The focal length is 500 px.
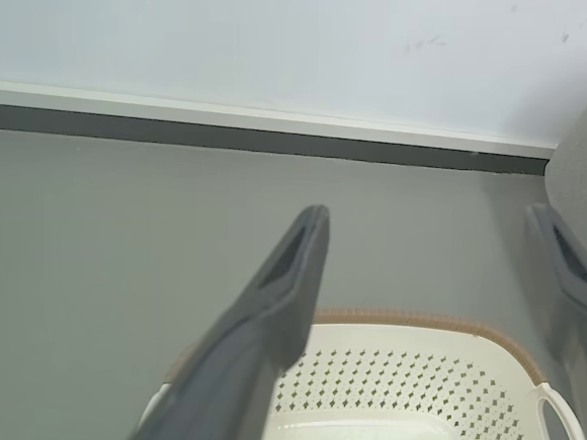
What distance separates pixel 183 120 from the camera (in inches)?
26.81

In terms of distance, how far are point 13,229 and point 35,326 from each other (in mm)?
127

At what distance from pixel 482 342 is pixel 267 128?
1.350 ft

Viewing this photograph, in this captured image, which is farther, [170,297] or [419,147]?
[419,147]

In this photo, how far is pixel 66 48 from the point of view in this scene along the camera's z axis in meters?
0.620

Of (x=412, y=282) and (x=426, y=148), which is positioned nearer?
(x=412, y=282)

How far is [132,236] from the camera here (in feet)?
2.055

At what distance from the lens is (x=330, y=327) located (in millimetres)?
412

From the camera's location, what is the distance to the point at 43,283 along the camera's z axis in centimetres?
57.7

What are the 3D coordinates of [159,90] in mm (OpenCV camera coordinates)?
(-161, -162, 662)

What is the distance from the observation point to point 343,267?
2.055 feet

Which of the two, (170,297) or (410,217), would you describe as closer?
(170,297)

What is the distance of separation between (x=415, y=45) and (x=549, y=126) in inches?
10.71

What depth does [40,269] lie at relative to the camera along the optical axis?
1.925ft

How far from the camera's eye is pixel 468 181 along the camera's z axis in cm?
74.9

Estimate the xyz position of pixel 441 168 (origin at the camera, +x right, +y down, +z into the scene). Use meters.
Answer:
(0.235, -0.083, 0.758)

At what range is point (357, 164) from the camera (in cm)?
74.4

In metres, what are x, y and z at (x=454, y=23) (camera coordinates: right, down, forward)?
(0.198, -0.247, 0.578)

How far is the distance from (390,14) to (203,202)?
1.084 feet

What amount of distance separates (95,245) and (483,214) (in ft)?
1.673

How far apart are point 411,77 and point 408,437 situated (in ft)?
1.455
